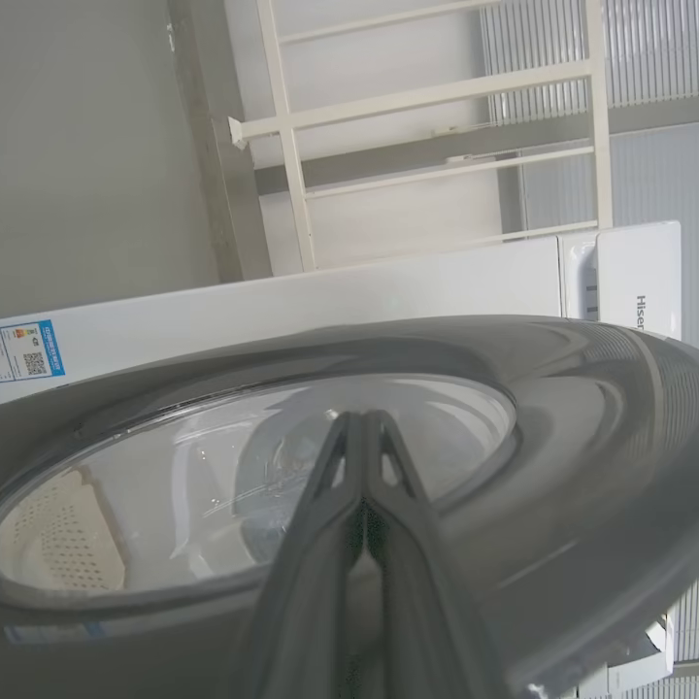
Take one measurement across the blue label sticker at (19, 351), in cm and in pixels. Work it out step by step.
Actual size ~ 6.6 cm
Edge pixels: (16, 325), (24, 380)
Apparent size = sqrt((24 - 16)**2 + (380 - 325)**2) = 56 px
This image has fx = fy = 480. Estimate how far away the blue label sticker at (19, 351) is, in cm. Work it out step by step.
Depth = focal length * actual size / apparent size = 480 * 6.6 / 56 = 56.6 cm
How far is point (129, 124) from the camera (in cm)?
84.6
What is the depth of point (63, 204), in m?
0.69
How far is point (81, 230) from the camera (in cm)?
71.2
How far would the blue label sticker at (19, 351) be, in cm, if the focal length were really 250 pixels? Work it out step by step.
Depth = focal length * actual size / apparent size = 250 * 6.6 / 56 = 29.5 cm
